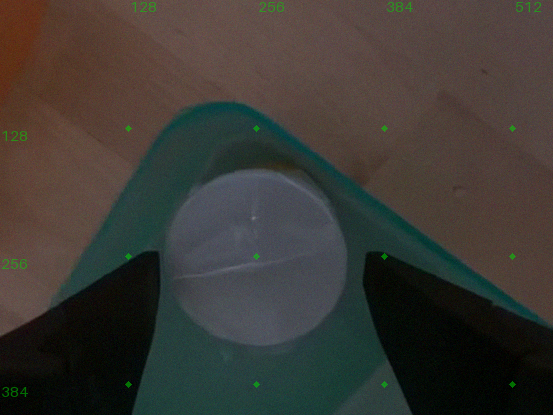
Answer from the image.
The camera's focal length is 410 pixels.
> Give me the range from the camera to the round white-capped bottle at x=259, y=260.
100 mm
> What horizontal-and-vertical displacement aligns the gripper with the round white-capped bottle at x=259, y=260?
left by 4 mm; up by 6 mm
